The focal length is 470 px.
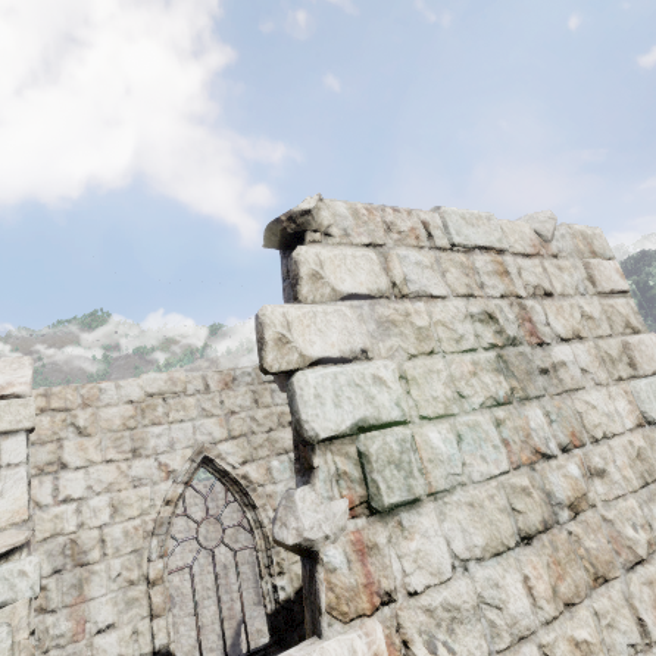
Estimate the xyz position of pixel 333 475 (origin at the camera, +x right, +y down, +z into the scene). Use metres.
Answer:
(0.02, 0.78, 2.62)

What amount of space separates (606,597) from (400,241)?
9.01 feet

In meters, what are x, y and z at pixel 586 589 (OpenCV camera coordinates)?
(1.66, 1.68, 3.41)

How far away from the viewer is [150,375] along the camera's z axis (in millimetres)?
7679

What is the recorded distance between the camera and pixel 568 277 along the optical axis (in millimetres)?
4760

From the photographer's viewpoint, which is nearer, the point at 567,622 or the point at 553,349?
the point at 567,622

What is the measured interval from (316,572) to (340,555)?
141 millimetres

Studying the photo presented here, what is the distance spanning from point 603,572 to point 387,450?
6.50 ft

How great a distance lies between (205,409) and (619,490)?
5.95m

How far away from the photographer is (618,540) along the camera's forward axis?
377 centimetres

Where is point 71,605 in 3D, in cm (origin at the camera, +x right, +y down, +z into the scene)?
(-335, 357, 629)

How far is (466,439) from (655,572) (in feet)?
6.31

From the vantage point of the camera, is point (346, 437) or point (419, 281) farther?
point (419, 281)

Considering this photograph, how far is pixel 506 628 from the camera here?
2938 mm

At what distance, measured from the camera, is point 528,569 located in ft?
10.4

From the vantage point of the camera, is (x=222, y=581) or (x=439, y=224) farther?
(x=222, y=581)

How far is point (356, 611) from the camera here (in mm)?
2462

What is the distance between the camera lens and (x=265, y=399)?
874 cm

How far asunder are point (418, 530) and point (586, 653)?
55.2 inches

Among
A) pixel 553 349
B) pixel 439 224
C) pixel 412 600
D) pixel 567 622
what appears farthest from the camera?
pixel 553 349

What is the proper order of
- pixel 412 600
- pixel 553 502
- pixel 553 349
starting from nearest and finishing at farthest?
1. pixel 412 600
2. pixel 553 502
3. pixel 553 349

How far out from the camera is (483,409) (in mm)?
3444

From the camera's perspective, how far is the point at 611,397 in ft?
14.4
